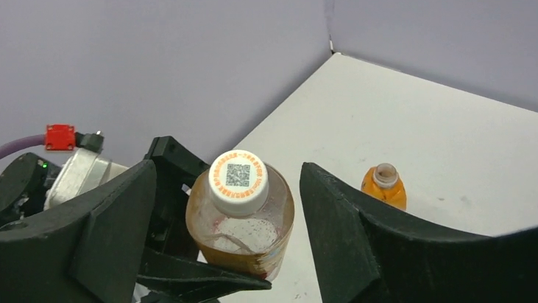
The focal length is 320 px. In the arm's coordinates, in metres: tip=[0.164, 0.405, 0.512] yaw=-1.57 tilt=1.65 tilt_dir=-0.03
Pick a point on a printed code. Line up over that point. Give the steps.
Printed code: pixel (238, 170)
Going straight down, the gripper lands at: (233, 176)
Offset right in the image ≈ 0.003 m
Offset up in the image ≈ 0.003 m
Image right, in the arm's axes = (cos(yaw), sin(yaw)) = (cos(-1.57), sin(-1.57)) = (0.001, -1.000)
Image up, in the arm's axes = (-sin(yaw), cos(yaw)) = (1.000, 0.001)
Move = offset right * image right + offset up * image up = 0.003 * (0.001, -1.000) + 0.003 * (1.000, 0.001) = (0.003, -0.003) m
Goal = tip + move = (0.164, 0.405) + (0.003, -0.003) = (0.167, 0.402) m
Length of the move = sqrt(0.003^2 + (-0.003)^2) = 0.004 m
Already lined up (within 0.02 m)? 0.004 < 0.02, so yes
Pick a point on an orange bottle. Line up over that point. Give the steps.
Orange bottle: pixel (381, 185)
Going straight down, the gripper lands at: (233, 176)
Offset right in the image ≈ 0.111 m
Offset up in the image ≈ 0.160 m (measured parallel to the ground, though from here the point appears below the landing spot)
Image right, in the arm's axes = (cos(yaw), sin(yaw)) = (cos(-1.57), sin(-1.57)) = (0.001, -1.000)
Image up, in the arm's axes = (-sin(yaw), cos(yaw)) = (1.000, 0.001)
Move = offset right * image right + offset up * image up = 0.111 * (0.001, -1.000) + 0.160 * (1.000, 0.001) = (0.160, -0.111) m
Goal = tip + move = (0.164, 0.405) + (0.160, -0.111) = (0.324, 0.294) m
Length of the move = sqrt(0.160^2 + (-0.111)^2) = 0.195 m
Already lined up (within 0.02 m)? 0.195 >= 0.02, so no
